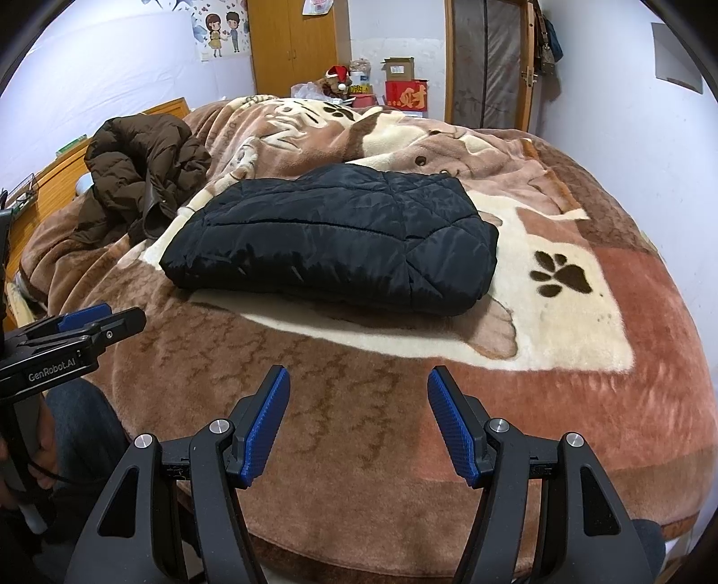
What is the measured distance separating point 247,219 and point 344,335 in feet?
0.690

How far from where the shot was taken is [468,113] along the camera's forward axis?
2300 millimetres

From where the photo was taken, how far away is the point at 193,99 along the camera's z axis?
1268mm

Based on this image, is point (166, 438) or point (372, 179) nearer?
point (166, 438)

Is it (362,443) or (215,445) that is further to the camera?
(362,443)

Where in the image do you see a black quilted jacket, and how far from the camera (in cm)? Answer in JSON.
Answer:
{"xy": [337, 237], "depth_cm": 31.5}

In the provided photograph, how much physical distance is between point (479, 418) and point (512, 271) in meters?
0.385

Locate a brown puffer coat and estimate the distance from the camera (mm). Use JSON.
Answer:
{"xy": [143, 179], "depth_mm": 579}

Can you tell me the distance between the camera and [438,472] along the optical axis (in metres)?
0.206

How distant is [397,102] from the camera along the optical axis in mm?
2098

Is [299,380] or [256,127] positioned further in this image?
[256,127]

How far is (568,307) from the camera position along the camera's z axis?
1.048 ft

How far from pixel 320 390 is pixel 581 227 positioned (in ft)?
1.959

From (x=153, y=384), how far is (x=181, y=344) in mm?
74

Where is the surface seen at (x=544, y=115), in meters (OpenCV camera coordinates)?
(1.785, -1.780, 1.722)

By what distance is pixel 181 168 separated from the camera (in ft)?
1.983

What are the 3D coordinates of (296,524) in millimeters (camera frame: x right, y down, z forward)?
(-53, 193, 178)

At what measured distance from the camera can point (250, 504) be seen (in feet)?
0.620

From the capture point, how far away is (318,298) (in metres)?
0.347

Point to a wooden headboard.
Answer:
(49, 179)
